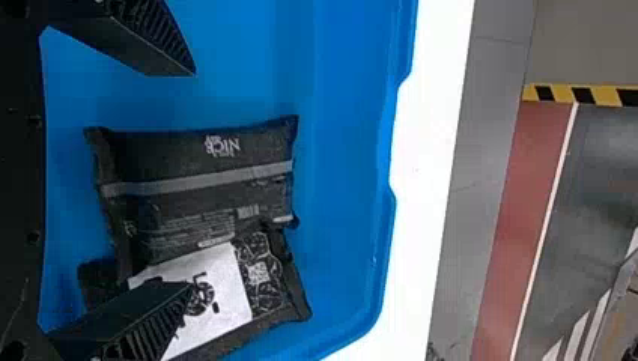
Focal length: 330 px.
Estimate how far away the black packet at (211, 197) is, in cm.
21.6
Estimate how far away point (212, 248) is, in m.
0.221
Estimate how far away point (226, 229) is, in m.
0.226
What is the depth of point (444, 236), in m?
1.891
